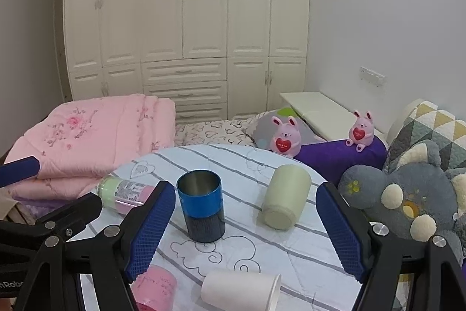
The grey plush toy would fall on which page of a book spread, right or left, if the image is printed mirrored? left
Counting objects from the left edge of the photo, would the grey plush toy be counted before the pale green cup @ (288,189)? no
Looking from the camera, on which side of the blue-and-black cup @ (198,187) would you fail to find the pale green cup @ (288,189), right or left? left
